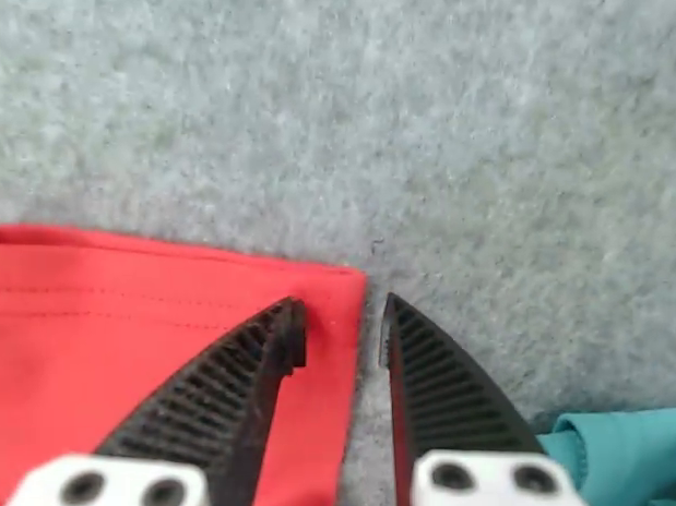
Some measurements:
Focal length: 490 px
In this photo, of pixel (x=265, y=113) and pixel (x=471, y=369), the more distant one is pixel (x=265, y=113).
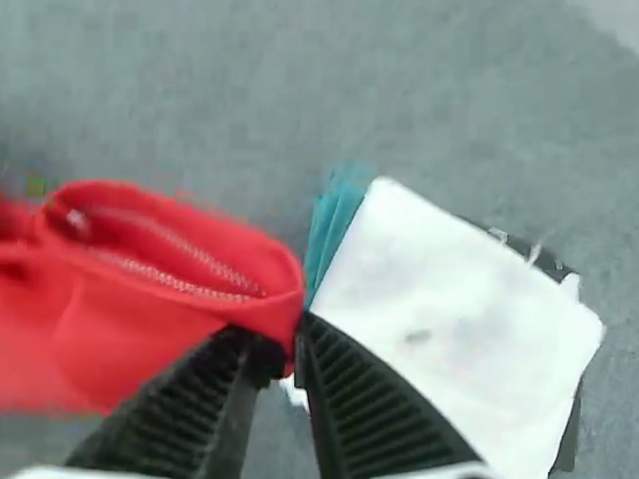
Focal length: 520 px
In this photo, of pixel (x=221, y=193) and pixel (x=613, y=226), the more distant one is pixel (x=613, y=226).
